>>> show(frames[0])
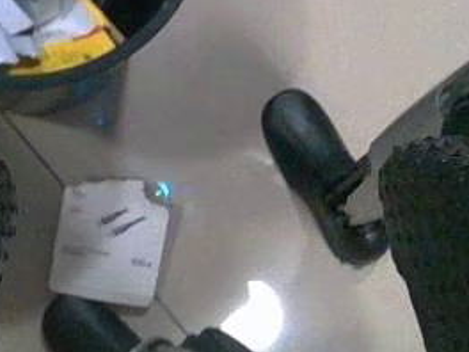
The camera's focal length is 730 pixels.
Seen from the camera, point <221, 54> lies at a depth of 71.0 cm.
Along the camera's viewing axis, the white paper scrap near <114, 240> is 65.8 cm out.
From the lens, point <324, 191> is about 70.8 cm away.
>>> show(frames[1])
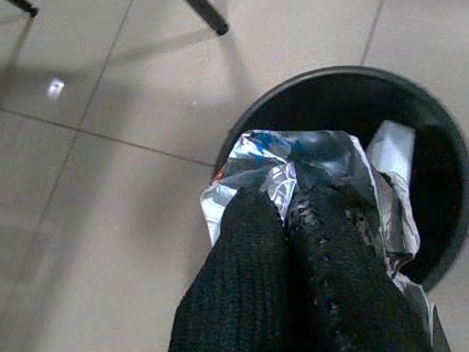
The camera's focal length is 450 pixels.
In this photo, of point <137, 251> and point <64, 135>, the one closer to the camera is point <137, 251>.
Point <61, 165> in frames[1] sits 93.8 cm from the camera.
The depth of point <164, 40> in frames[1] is 88.7 cm.
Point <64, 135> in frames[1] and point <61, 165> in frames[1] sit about 6.5 cm from each other.
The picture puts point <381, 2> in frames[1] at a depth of 70.0 cm.
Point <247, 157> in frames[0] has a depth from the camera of 71.2 cm.
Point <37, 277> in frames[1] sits 89.8 cm from the camera.
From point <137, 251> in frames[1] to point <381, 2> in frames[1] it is 58.9 cm.
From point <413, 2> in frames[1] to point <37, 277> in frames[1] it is 84.6 cm.
